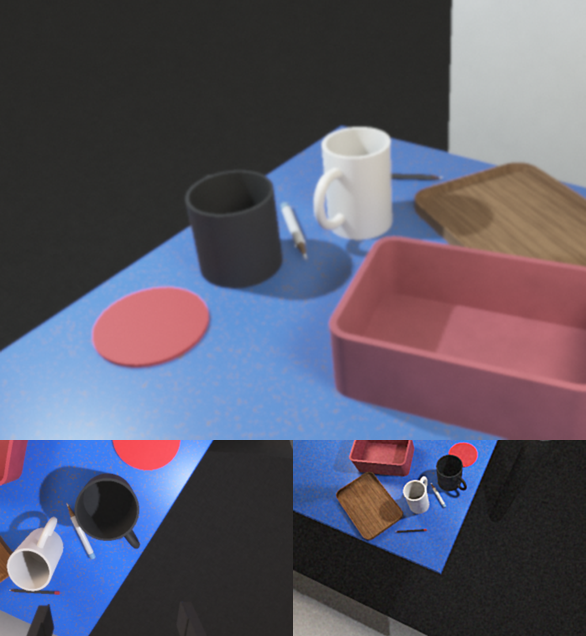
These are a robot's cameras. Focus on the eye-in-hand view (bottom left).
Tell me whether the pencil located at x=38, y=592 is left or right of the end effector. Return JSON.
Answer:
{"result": "left"}
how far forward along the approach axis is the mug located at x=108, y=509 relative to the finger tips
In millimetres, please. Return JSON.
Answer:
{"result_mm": 269}
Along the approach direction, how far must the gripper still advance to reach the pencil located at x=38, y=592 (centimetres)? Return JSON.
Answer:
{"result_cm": 26.5}
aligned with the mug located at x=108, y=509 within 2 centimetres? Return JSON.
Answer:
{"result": true}
